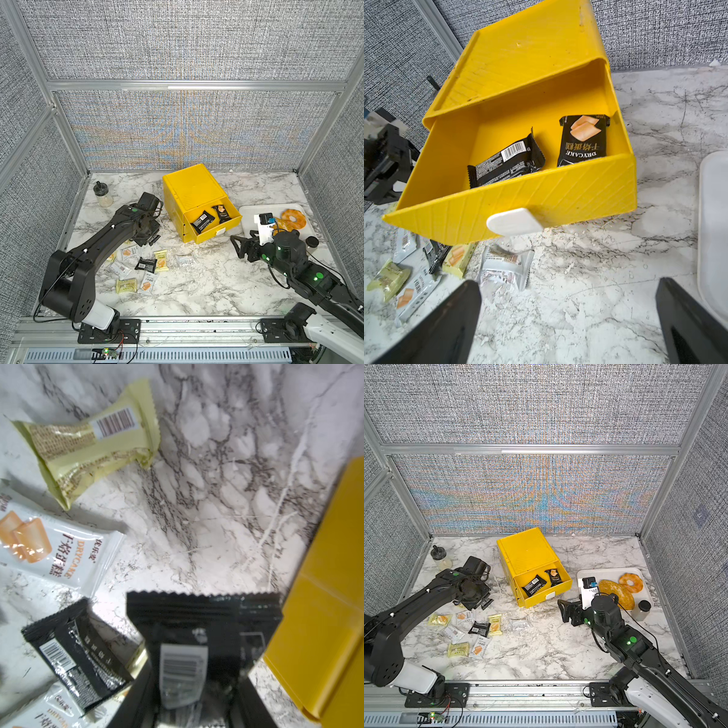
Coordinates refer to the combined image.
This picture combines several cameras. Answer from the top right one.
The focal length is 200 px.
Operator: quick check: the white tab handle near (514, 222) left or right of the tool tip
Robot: left
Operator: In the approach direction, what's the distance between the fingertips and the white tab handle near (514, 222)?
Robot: 5.4cm
